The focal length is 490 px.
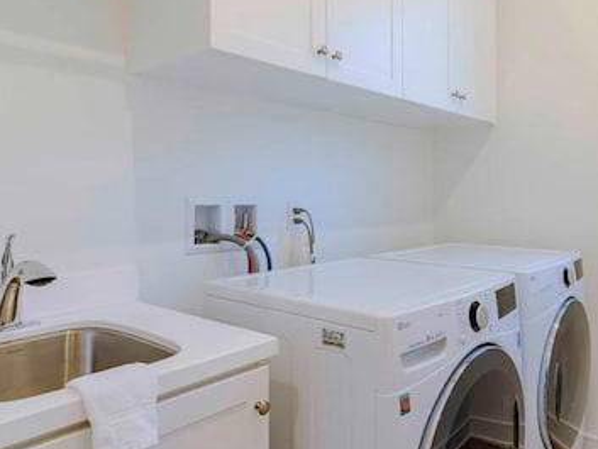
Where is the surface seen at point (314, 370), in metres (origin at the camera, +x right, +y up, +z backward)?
(0.04, -0.34, -1.15)

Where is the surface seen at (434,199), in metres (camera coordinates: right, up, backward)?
(0.75, 0.14, -2.58)

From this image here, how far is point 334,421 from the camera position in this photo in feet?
3.63

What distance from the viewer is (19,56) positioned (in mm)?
1352

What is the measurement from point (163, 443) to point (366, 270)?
89 centimetres

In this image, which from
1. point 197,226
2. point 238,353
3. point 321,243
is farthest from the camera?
point 321,243

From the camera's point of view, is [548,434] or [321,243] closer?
[548,434]

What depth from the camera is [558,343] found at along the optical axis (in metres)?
1.54

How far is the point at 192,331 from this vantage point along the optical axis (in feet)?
3.80

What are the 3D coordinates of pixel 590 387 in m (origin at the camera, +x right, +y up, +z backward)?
(1.30, -0.73, -2.00)

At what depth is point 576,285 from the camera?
173 cm

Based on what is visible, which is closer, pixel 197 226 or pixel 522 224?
pixel 197 226

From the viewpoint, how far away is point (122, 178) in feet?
4.95

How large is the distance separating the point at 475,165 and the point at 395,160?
0.43m

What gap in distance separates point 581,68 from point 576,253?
83 cm

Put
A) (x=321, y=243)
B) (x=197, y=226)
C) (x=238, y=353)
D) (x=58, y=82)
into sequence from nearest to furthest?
(x=238, y=353) → (x=58, y=82) → (x=197, y=226) → (x=321, y=243)

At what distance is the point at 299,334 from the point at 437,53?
1286 millimetres

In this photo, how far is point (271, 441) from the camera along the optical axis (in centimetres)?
129

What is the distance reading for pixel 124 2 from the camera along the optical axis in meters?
1.49

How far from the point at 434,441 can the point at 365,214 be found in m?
1.24

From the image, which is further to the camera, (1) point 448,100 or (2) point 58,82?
(1) point 448,100

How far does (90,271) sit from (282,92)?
0.80 m

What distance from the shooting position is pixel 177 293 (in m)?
1.62
